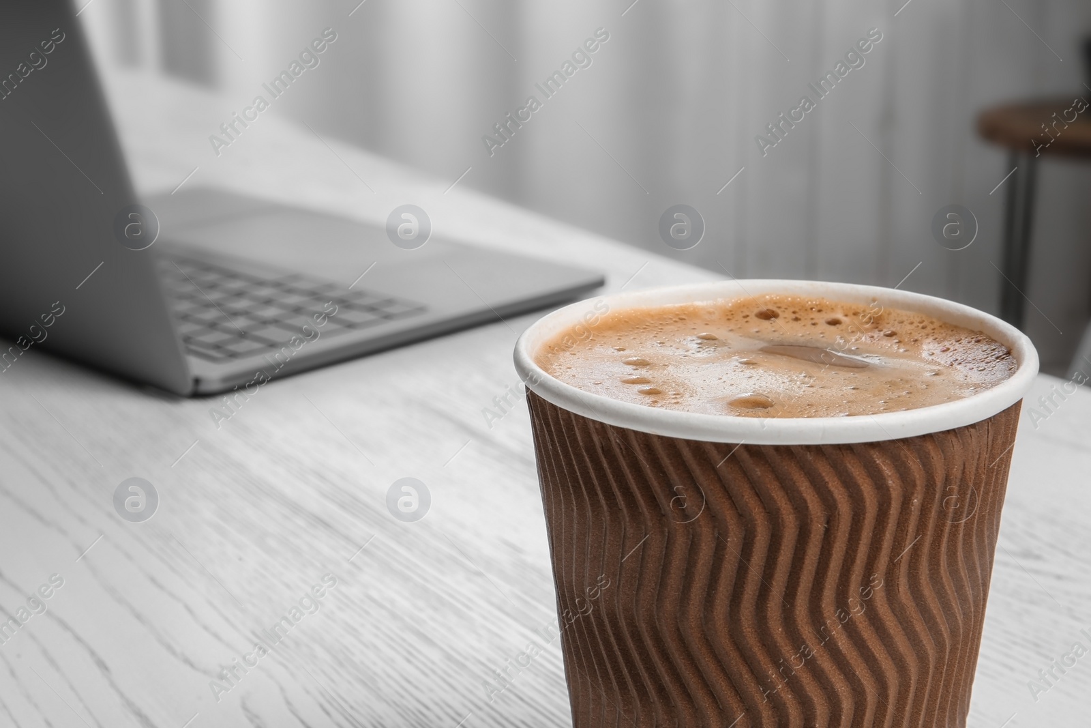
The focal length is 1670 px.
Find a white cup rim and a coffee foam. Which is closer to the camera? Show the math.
White cup rim: at (799, 424), depth ≈ 26.6 cm
Coffee foam: at (777, 359), depth ≈ 30.2 cm
Comparison: 26.6 < 30.2
Closer: white cup rim
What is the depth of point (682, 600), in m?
0.278
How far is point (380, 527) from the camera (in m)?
0.392
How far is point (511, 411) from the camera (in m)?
0.452
